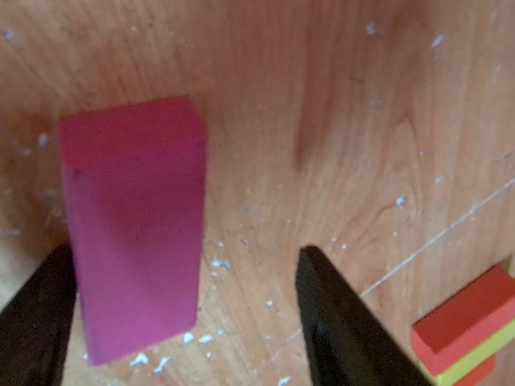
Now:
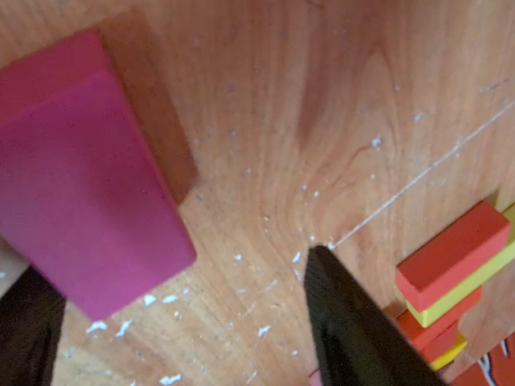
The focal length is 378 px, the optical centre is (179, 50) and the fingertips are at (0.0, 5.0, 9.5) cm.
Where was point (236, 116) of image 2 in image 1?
[283, 171]
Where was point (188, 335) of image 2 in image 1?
[216, 378]
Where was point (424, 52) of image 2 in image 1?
[445, 123]
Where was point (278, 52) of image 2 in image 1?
[323, 118]
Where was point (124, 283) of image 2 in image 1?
[167, 317]
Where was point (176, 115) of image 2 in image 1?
[235, 167]
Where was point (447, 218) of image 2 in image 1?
[462, 280]
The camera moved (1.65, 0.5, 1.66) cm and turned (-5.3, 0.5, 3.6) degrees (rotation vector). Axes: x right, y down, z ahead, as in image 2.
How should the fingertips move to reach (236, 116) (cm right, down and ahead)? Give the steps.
Match in image 1: (283, 171)
Lens distortion: small
Without the rotation = (283, 171) rotated by (5.3, -0.5, -3.6) degrees = (283, 127)
Shift in x = 283 - 236 = 47 px
Pixels from centre = 283 - 179 = 104 px
Depth = (focal length × move right - pixels from centre × move ahead) / shift = (378 × 1.65 - 104 × 1.66) / 47 = (623.7 - 172.64) / 47 = 451.06 / 47 = 9.6 cm
Right of the camera = (x - centre x) × depth / focal length = (236 - 179) × 9.6 / 378 = 1.4 cm
Down from the camera = (y - centre y) × depth / focal length = (116 - 50) × 9.6 / 378 = 1.7 cm
Offset = (right, down, depth) - fingertips = (1.4, 1.7, 9.6) - (0.0, 5.0, 9.5) = (1.4, -3.3, 0.1) cm
If I closed now, would that point be between the fingertips? no
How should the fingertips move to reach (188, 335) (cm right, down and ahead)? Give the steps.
Match in image 1: (216, 378)
Lens distortion: small
Without the rotation = (216, 378) rotated by (5.3, -0.5, -3.6) degrees = (228, 318)
Shift in x = 228 - 188 = 40 px
Pixels from centre = 228 - 179 = 49 px
Depth = (focal length × move right - pixels from centre × move ahead) / shift = (378 × 1.65 - 49 × 1.66) / 40 = (623.7 - 81.34) / 40 = 542.36 / 40 = 13.6 cm
Right of the camera ≈ 0.3 cm
Down from the camera ≈ 9.6 cm
Offset = (right, down, depth) - fingertips = (0.3, 9.6, 13.6) - (0.0, 5.0, 9.5) = (0.3, 4.6, 4.1) cm
If I closed now, would that point be between the fingertips? no
